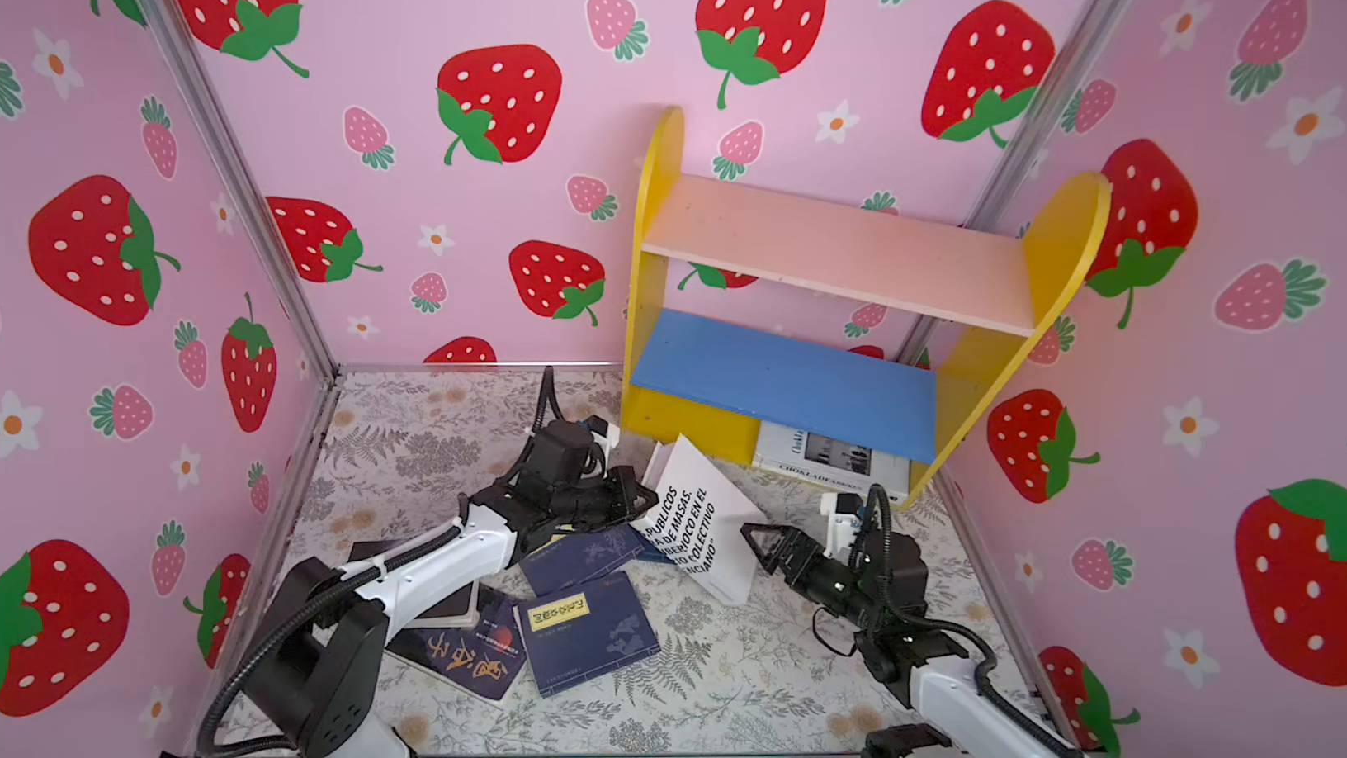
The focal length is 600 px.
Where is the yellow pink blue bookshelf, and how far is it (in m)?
(703, 380), 1.038 m
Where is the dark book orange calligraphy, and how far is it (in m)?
(491, 656), 0.857 m
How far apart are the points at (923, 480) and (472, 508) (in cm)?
73.7
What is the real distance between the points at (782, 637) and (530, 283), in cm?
74.4
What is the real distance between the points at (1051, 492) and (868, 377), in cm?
31.3
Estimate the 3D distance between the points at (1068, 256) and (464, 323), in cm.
94.0
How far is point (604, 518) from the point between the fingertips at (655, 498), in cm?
10.9
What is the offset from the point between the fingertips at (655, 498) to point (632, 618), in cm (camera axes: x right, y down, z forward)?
-2.7, 18.7, 6.4
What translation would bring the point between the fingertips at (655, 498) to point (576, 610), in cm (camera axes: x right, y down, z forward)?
-11.0, 17.3, 5.8
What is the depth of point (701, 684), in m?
0.847
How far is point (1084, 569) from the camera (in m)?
0.820
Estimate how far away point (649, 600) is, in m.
0.925
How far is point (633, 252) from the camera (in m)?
0.839
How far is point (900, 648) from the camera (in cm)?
62.9
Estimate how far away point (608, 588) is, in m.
0.926
